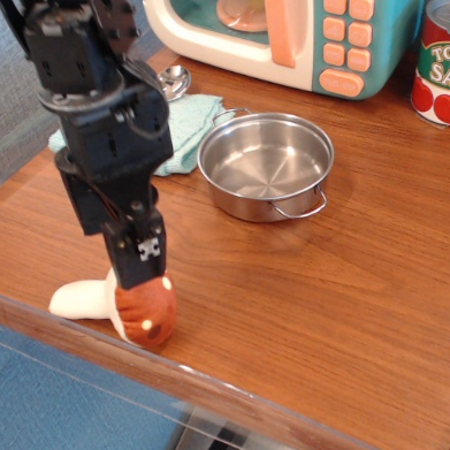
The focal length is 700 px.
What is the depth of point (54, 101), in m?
0.32
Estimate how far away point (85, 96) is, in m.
0.33
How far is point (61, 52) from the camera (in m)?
0.31
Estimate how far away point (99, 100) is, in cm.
32.4
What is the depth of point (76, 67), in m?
0.32
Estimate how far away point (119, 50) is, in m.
0.32
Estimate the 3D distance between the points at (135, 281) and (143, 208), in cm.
6.3
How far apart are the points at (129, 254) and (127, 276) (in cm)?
1.8
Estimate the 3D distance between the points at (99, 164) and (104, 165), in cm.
0.3
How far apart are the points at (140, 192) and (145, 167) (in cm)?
2.1
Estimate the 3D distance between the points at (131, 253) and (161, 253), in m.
0.02
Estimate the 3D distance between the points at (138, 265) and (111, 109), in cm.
8.8
